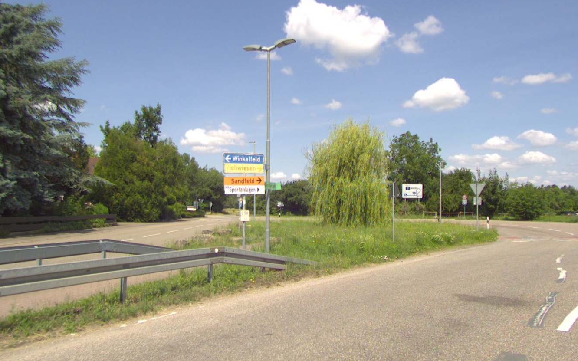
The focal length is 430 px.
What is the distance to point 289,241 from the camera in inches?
556

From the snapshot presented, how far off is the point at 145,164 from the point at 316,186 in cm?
1820

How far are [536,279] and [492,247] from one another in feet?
31.6

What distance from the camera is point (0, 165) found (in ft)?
63.2

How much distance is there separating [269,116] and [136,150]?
34.5 metres

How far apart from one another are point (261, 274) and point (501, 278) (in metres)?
5.49

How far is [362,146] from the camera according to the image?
1490 inches

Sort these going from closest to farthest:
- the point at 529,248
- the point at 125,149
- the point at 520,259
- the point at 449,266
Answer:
the point at 449,266 < the point at 520,259 < the point at 529,248 < the point at 125,149

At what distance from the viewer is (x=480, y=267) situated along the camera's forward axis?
1182 centimetres

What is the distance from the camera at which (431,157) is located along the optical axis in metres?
78.6

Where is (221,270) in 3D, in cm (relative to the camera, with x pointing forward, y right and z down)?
(879, -141, 181)

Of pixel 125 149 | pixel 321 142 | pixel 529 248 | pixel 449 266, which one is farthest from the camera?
pixel 125 149

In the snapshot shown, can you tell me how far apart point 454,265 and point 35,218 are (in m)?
20.4

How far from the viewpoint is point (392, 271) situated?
10.9m

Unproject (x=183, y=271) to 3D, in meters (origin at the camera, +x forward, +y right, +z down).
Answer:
(8.52, -2.14, 1.78)

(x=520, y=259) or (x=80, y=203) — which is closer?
(x=520, y=259)

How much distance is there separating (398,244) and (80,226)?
801 inches

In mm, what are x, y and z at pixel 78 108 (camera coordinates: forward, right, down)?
(32559, -16330, -5407)

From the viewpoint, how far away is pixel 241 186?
10.1 m

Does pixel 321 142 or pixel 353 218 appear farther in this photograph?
pixel 321 142

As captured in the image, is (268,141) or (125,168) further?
(125,168)

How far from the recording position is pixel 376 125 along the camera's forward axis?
39.5 meters

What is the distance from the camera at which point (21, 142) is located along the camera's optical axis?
20.3 meters
